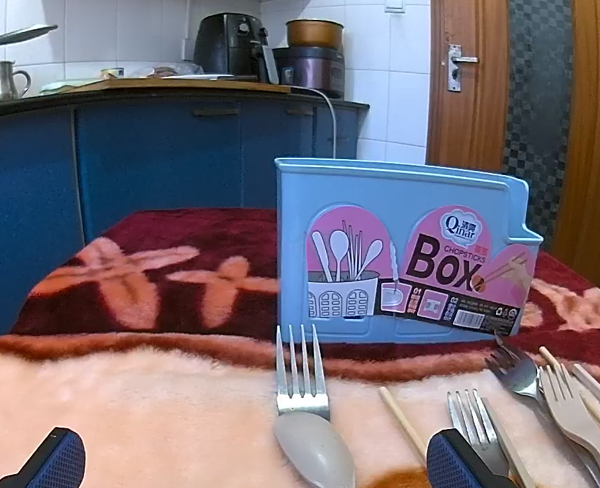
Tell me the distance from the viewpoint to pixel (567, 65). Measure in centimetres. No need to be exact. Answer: Estimated at 115 cm.
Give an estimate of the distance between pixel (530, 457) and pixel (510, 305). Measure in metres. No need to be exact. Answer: That's roughly 0.13 m.
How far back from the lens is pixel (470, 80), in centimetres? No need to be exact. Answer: 131 cm.
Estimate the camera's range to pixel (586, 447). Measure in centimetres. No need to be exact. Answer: Maybe 15 cm.
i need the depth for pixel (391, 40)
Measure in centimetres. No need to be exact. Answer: I'd say 149 cm.
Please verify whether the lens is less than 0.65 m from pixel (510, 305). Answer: yes
